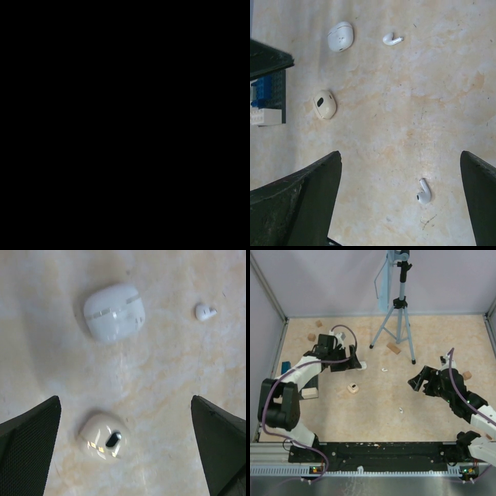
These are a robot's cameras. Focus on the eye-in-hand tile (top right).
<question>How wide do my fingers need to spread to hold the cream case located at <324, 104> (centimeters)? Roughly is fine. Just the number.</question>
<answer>4</answer>
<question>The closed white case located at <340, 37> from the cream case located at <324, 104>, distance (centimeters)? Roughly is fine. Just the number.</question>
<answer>12</answer>
